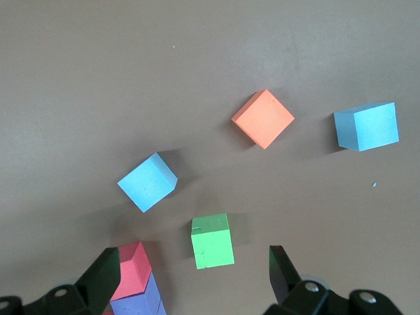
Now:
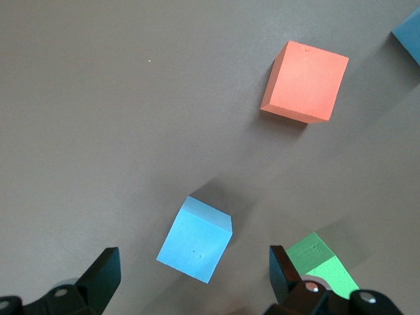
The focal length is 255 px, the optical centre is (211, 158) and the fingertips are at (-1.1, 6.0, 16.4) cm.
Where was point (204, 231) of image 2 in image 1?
[156, 179]
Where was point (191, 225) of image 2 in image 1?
[150, 172]
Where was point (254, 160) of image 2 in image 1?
[211, 150]
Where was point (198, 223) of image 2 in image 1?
[155, 172]
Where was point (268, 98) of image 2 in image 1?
[237, 116]
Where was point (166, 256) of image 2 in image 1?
[125, 184]
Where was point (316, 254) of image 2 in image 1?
[219, 225]
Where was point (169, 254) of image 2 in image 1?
[127, 183]
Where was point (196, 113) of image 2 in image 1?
[188, 99]
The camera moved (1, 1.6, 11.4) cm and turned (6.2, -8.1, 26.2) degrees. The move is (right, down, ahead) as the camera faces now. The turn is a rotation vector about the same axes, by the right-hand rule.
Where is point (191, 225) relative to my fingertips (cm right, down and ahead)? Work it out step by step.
Match in image 1: (150, 172)
Lens distortion: small
With the camera's turn undone = (150, 172) rotated by (-6.2, 8.1, -26.2) degrees = (204, 216)
Parallax in x = 204 - 191 = 13 px
Pixels from centre = 204 - 211 = -7 px
Depth = (focal length · move right - pixels from centre · move ahead) / parallax = (255 · 1 - (-7) · 11.4) / 13 = (255 - (-79.8)) / 13 = 334.8 / 13 = 25.8 cm
Right of the camera = (x - centre x) · depth / focal length = (191 - 211) · 25.8 / 255 = -2.0 cm
Down from the camera = (y - centre y) · depth / focal length = (225 - 158) · 25.8 / 255 = 6.8 cm
From the fingertips = (right, down, depth) - fingertips = (-2.0, 6.8, 25.8) - (-1.1, 6.0, 16.4) = (-0.9, 0.8, 9.4) cm
Would closing now pinch that exact spot? no
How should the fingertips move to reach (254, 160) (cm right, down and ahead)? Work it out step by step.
Match in image 1: (211, 150)
Lens distortion: small
With the camera's turn undone = (211, 150) rotated by (-6.2, 8.1, -26.2) degrees = (249, 169)
Parallax in y = 169 - 160 = 9 px, too small to triangulate
Estimated depth ≈ 30.6 cm
Right of the camera = (x - centre x) · depth / focal length = (254 - 211) · 30.6 / 255 = 5.2 cm
Down from the camera = (y - centre y) · depth / focal length = (160 - 158) · 30.6 / 255 = 0.2 cm
From the fingertips = (right, down, depth) - fingertips = (5.2, 0.2, 30.6) - (-1.1, 6.0, 16.4) = (6.3, -5.8, 14.2) cm
Would closing now pinch that exact spot? no
